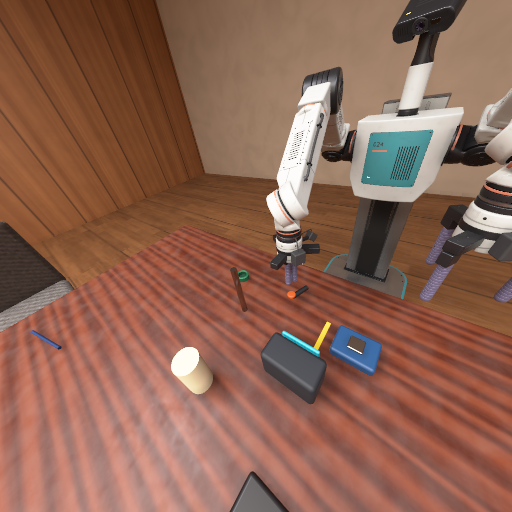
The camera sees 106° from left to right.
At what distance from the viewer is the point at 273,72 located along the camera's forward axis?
295.9 centimetres

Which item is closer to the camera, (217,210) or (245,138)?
(217,210)

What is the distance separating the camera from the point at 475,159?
626 mm

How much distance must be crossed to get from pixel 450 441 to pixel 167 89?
5.667m

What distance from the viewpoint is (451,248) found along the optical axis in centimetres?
28.1

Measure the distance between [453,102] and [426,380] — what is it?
313.8 centimetres

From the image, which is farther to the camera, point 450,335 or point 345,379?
point 450,335

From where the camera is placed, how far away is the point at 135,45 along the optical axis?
11.104 ft

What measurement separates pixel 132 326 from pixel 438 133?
120.6 centimetres

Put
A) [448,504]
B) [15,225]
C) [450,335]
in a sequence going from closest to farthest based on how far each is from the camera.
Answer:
[448,504] < [450,335] < [15,225]

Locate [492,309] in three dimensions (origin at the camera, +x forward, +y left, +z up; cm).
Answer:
(129.5, -159.7, -36.1)

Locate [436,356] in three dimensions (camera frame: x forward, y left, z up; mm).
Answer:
(450, -423, -236)

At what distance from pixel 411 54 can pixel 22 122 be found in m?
5.024

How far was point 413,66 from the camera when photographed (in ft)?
2.036

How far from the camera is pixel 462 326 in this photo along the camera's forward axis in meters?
0.494

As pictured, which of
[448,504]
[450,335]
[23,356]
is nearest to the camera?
[448,504]

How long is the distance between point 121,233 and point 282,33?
3688 mm

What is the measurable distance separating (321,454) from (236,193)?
3.727 metres

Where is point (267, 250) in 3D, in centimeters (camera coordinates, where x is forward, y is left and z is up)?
(215.1, -12.9, 6.2)

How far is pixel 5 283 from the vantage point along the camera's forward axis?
1136mm

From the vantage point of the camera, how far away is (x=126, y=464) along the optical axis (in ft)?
1.243

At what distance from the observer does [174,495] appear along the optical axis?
1.113 feet

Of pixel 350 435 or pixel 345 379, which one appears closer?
pixel 350 435
